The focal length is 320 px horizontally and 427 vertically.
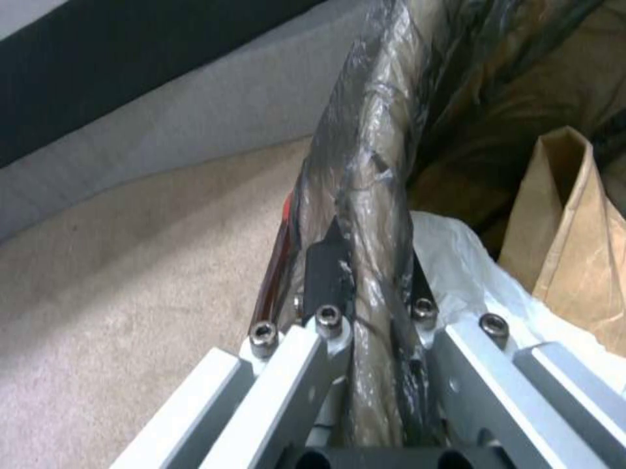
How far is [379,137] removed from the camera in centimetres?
11.3

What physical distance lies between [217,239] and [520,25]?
1.751 feet

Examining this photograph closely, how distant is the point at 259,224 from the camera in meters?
0.599

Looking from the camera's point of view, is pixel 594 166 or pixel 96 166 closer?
pixel 594 166

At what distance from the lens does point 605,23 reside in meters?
0.179

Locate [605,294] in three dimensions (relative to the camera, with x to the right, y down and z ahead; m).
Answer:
(0.169, 0.024, 0.189)

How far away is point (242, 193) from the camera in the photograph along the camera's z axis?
2.103ft

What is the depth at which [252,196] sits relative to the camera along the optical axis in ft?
2.072

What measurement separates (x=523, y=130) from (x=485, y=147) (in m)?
0.026

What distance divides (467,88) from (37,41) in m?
0.526

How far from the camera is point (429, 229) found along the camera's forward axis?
0.198 m

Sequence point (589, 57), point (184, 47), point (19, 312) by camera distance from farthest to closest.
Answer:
point (19, 312)
point (184, 47)
point (589, 57)

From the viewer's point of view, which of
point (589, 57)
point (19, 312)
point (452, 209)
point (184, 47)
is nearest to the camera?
point (589, 57)

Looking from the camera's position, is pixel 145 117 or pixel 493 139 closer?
pixel 493 139

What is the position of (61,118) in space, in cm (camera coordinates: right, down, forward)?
(-41.1, -14.7, 51.4)

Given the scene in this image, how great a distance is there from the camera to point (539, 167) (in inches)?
8.77

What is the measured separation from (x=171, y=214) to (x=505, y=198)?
1.981 feet

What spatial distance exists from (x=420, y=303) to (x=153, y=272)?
60.6 cm

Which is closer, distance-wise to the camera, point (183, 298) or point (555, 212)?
point (555, 212)

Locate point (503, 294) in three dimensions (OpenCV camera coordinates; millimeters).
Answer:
(104, 23, 180)

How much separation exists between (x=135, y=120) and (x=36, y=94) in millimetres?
145

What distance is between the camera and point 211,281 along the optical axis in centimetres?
56.8

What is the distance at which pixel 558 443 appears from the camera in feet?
0.199
